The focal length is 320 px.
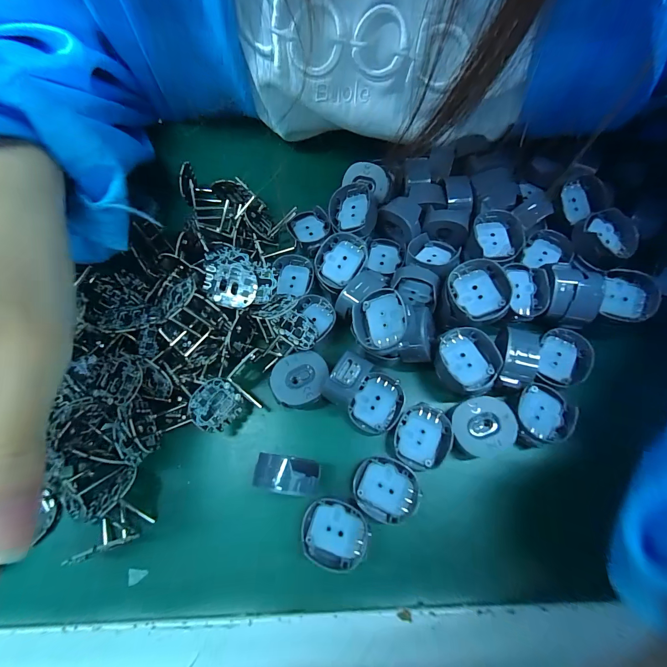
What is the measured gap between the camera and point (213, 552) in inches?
5.93

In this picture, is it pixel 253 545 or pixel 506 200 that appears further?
pixel 506 200

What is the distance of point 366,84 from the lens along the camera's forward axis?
17.6 centimetres

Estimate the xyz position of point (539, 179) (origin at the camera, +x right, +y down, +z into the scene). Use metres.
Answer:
(0.126, -0.094, 0.198)

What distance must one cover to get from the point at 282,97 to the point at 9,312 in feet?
0.549

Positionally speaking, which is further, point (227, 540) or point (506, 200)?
point (506, 200)

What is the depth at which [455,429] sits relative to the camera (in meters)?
0.145

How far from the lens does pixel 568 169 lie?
0.185 meters

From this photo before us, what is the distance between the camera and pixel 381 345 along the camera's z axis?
145 millimetres

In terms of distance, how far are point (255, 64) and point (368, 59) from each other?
0.195 ft

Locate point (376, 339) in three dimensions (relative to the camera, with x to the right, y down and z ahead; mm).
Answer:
(20, 3, 147)

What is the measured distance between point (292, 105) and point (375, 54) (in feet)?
0.166

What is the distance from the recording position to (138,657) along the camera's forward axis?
0.131 m

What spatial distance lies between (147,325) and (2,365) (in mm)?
57

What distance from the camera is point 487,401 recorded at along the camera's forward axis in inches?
5.86

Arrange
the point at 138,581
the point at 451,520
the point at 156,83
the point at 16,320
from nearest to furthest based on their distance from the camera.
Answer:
the point at 16,320, the point at 138,581, the point at 451,520, the point at 156,83

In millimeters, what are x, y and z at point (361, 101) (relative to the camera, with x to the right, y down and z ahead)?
(15, -130, 181)

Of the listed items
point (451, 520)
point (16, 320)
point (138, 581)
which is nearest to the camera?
point (16, 320)

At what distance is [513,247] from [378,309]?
83 mm

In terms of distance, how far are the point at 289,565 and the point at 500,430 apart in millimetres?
112

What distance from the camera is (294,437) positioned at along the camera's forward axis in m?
0.170

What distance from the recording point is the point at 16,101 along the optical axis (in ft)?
0.366

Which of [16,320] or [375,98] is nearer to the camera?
[16,320]
